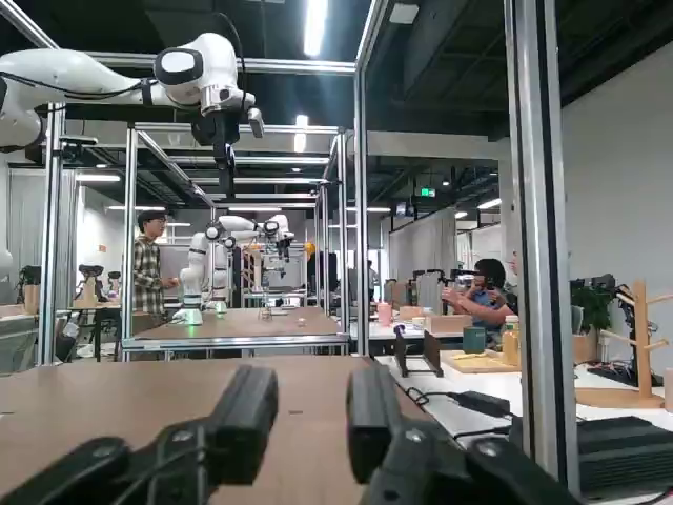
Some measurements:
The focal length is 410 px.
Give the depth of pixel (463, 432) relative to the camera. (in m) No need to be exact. about 0.77m
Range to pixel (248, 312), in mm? about 3827mm
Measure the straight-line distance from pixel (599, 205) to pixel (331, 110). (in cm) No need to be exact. about 302cm
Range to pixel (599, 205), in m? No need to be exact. about 4.18m
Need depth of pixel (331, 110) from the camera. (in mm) about 4560mm
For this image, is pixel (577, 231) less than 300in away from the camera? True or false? true
